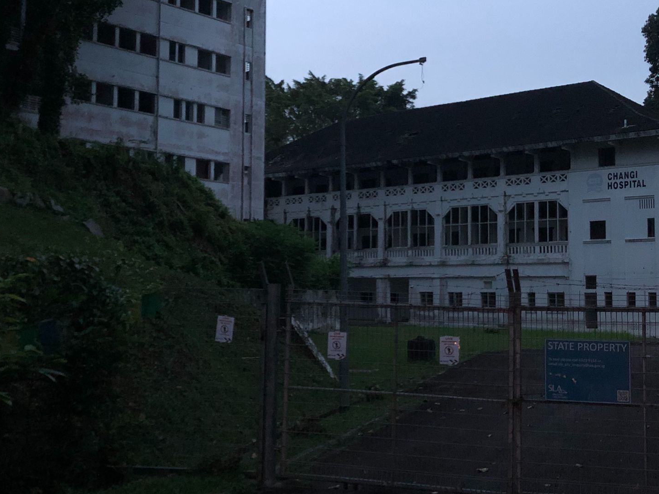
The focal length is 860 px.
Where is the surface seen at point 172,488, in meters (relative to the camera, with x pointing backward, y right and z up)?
(-9.20, -1.66, -2.56)

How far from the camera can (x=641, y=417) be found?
348 inches

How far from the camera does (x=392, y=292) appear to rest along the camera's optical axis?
170ft

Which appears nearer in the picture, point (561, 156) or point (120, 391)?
point (120, 391)

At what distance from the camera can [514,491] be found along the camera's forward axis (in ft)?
29.9

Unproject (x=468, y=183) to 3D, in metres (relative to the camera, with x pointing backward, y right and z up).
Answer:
(-51.57, 8.35, 3.80)

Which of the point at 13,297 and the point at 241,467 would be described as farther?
the point at 241,467

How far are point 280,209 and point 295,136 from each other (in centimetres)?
1791

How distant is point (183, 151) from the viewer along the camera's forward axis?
43826mm

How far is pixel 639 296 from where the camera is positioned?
140 ft

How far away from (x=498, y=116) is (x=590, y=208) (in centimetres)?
1057

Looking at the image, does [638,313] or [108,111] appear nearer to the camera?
[638,313]

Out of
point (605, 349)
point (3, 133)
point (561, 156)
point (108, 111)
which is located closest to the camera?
point (605, 349)

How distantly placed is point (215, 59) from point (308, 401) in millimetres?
37397

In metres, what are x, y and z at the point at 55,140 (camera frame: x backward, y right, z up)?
(-27.25, -8.63, 3.36)

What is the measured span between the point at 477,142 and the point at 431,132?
5.50 meters

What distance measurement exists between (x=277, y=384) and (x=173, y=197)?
19.9 m

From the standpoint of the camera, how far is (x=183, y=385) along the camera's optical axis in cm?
1061

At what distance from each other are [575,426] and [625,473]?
2.80ft

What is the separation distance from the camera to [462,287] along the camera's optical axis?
5077 centimetres

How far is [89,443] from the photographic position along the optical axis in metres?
9.43

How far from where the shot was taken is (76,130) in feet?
130

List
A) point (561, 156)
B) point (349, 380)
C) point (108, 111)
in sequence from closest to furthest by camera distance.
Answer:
point (349, 380) → point (108, 111) → point (561, 156)
